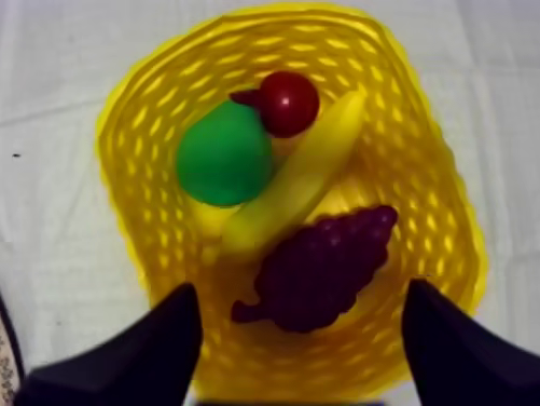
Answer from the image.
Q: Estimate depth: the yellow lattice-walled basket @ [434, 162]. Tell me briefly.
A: 23.1 cm.
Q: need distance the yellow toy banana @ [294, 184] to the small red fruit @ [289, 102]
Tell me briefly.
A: Roughly 5.6 cm.
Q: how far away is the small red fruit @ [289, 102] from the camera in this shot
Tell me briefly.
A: Looks like 27.9 cm.
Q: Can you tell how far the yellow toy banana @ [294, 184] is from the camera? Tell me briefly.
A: 28.3 cm from the camera.
